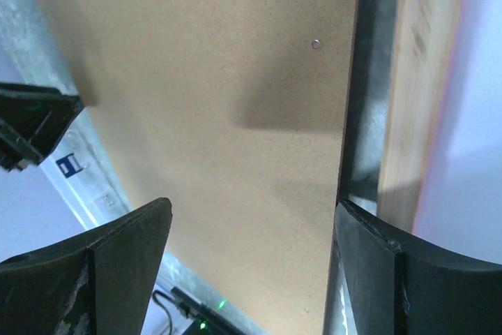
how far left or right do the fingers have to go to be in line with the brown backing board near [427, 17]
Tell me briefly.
About 0.052 m right.

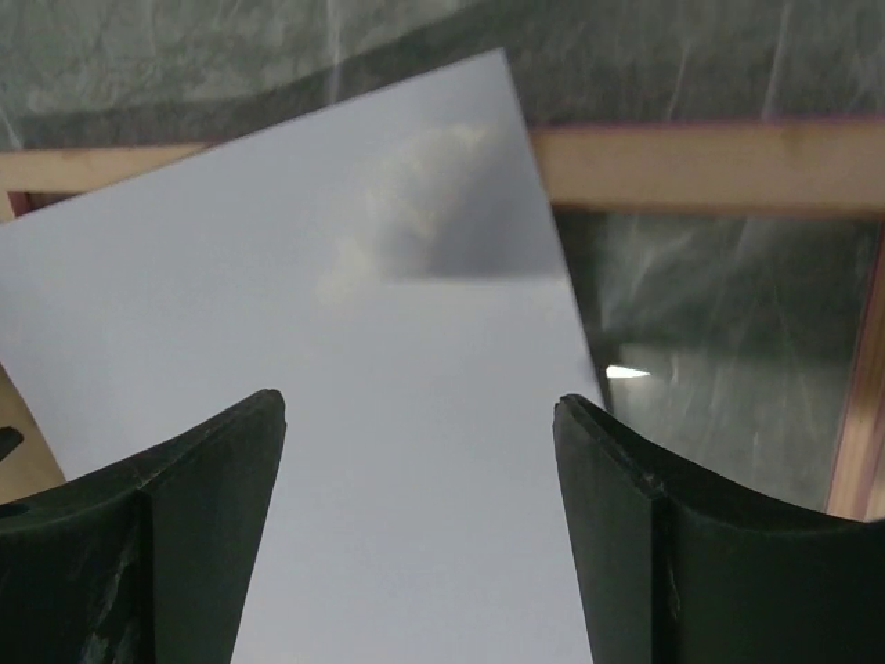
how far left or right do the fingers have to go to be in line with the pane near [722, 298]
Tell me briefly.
About 0.075 m right.

